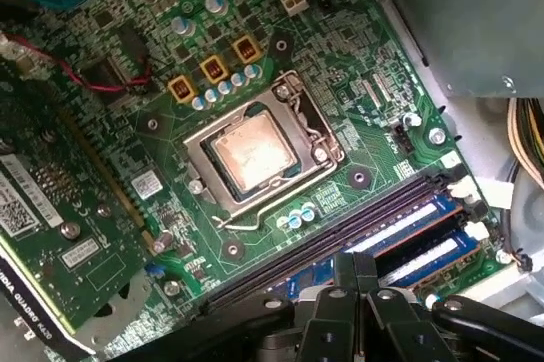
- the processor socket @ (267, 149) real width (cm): 6.7
